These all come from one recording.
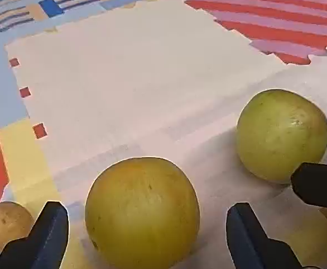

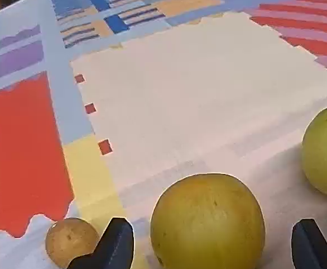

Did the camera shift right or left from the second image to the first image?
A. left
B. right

B

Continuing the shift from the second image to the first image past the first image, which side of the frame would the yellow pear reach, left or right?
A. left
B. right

A

